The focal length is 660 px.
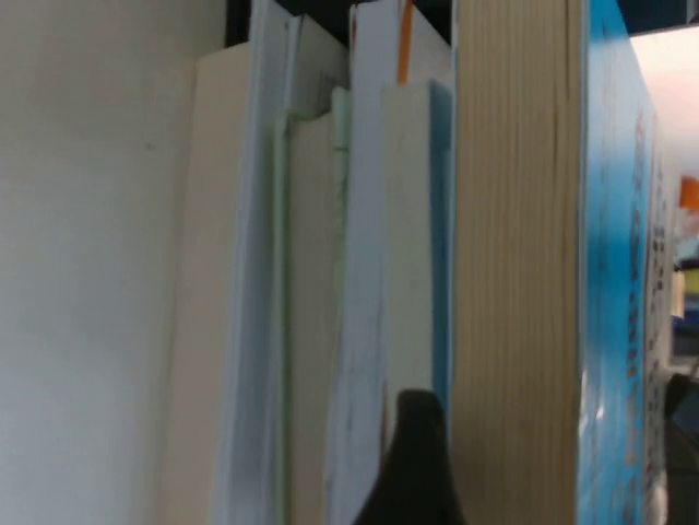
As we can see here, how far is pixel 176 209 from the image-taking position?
238 mm

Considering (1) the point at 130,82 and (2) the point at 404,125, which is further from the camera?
(1) the point at 130,82

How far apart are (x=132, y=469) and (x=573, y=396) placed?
0.514ft

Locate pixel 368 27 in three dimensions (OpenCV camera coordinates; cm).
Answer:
(0.6, -6.6, 17.9)

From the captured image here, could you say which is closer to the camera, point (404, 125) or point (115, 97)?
point (404, 125)

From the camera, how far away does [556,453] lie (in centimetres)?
11.1

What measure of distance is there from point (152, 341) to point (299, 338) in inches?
2.50

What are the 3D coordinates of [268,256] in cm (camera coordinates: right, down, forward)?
(-2.3, -0.4, 19.7)

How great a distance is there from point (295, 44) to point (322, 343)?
9.4 centimetres

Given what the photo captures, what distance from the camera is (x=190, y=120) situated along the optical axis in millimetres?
242

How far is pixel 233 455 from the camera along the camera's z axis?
18.8 cm

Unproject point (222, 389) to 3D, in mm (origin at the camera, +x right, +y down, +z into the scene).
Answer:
(-36, 35, 194)

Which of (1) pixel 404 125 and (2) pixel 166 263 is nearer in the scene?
(1) pixel 404 125

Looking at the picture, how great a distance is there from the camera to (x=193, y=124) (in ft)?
0.786

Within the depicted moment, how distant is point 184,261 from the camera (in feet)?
0.757

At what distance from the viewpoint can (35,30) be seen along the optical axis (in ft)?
0.638

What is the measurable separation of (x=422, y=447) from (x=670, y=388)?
270 millimetres

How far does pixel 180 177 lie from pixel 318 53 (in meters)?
0.067

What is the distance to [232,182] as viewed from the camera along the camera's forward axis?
218 mm

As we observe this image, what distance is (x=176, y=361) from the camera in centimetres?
22.7
